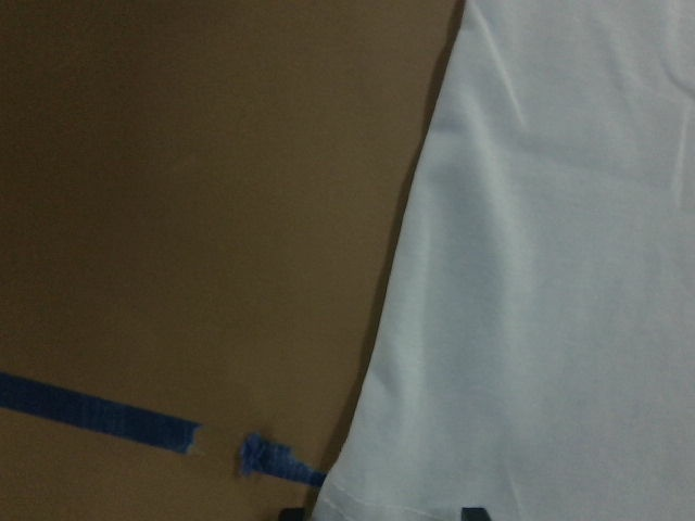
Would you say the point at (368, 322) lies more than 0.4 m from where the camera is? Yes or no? No
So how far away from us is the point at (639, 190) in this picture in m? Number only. 0.165
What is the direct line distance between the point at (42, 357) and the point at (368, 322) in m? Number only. 0.098
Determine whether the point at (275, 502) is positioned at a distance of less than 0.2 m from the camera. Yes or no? Yes
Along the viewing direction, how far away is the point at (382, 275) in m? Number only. 0.159
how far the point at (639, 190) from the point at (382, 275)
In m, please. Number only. 0.089
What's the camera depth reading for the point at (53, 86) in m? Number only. 0.146
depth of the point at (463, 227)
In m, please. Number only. 0.161
